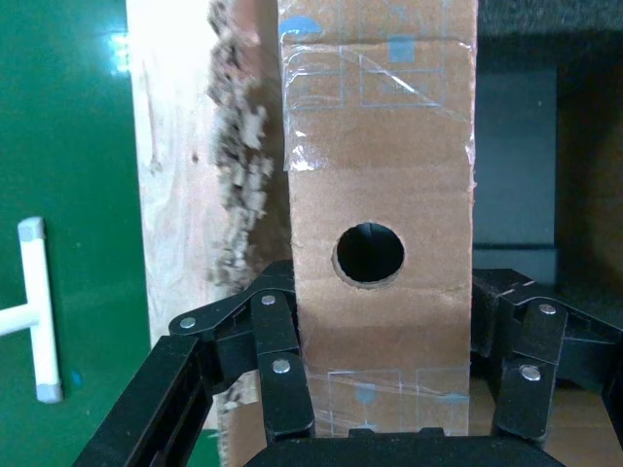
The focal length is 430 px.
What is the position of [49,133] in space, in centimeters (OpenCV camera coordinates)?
(-24.3, -9.3, 41.2)

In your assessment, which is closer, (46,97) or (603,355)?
(603,355)

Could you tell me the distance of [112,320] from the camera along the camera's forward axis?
0.434 metres

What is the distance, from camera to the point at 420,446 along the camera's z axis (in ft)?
0.235

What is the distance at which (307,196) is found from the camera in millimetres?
117

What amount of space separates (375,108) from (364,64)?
1.1 cm

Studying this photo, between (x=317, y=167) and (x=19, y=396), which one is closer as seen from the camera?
(x=317, y=167)

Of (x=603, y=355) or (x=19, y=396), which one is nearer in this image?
(x=603, y=355)

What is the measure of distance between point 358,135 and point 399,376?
0.233 ft

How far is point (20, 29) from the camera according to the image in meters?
0.400

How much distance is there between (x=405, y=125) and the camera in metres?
0.111

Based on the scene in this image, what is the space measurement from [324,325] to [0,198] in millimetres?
440

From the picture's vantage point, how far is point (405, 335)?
0.122m

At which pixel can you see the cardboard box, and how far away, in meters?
(379, 164), 0.113 meters

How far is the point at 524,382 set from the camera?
85 millimetres

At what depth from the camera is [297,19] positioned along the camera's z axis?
0.358 feet

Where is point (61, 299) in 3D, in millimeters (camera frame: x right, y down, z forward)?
(-249, 66, 441)
